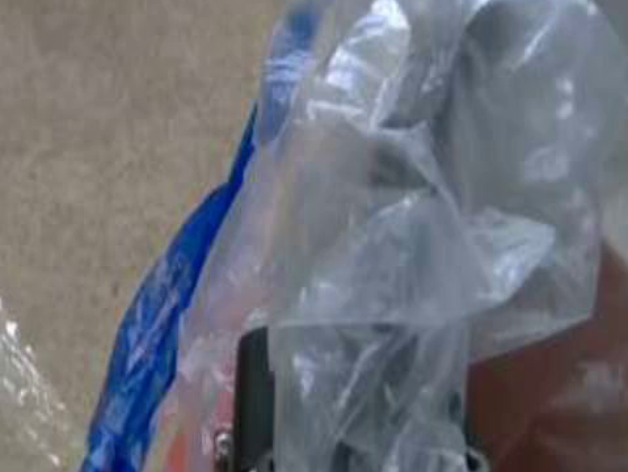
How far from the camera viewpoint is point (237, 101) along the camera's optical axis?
756 mm

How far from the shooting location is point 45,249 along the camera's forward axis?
58.7 centimetres

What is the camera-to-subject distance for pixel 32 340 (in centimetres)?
53.1

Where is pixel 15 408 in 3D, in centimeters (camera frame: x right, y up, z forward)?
(-24.0, -10.4, 49.4)

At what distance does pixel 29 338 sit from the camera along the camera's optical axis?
532 millimetres

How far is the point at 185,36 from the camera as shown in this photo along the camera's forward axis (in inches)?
31.98

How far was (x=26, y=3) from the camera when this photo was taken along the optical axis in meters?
0.782

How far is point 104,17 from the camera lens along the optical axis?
2.617ft

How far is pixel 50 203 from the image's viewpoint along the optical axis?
618mm

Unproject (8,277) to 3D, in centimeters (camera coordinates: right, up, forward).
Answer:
(-27.5, -2.8, 56.1)

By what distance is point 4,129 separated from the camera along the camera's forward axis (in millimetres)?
659
